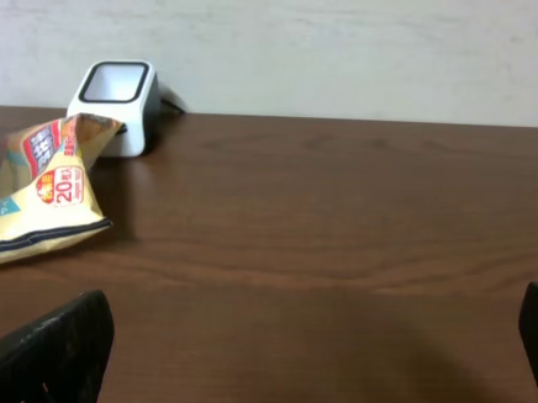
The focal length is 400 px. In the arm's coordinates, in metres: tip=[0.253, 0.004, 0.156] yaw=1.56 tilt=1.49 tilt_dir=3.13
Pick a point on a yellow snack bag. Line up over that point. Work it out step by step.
Yellow snack bag: at (43, 216)
Going straight down, the gripper lands: below the image
Gap right in the image ≈ -0.202 m
Gap up in the image ≈ 0.185 m
Image right, in the arm's axes = (cos(yaw), sin(yaw)) = (cos(1.56), sin(1.56)) = (0.011, 1.000)
Image up, in the arm's axes = (-sin(yaw), cos(yaw)) = (-1.000, 0.011)
Move = gap right * image right + gap up * image up = -0.202 * (0.011, 1.000) + 0.185 * (-1.000, 0.011) = (-0.187, -0.200) m
Target = tip + move = (0.253, 0.004) + (-0.187, -0.200) = (0.066, -0.196) m
Length of the move = sqrt((-0.187)^2 + (-0.200)^2) = 0.274 m
Lined up already (within 0.02 m)? 0.274 >= 0.02, so no
